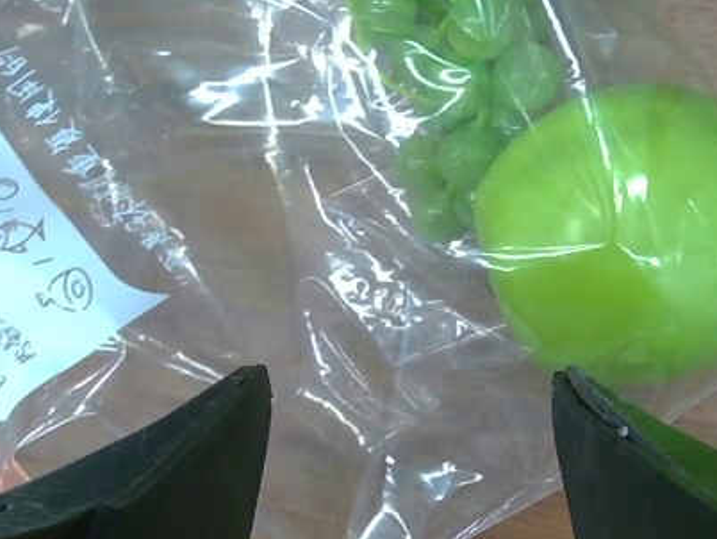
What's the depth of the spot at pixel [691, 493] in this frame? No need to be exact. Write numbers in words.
seventy-five millimetres
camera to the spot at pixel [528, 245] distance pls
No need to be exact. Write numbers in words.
one hundred sixty-five millimetres
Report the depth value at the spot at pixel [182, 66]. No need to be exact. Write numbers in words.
two hundred millimetres
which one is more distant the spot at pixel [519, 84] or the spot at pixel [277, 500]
the spot at pixel [277, 500]
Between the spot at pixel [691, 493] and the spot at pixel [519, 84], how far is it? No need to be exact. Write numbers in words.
one hundred thirty-seven millimetres
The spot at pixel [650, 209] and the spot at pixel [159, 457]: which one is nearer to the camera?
the spot at pixel [159, 457]
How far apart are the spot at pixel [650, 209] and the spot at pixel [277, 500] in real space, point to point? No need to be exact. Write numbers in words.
one hundred ninety-five millimetres
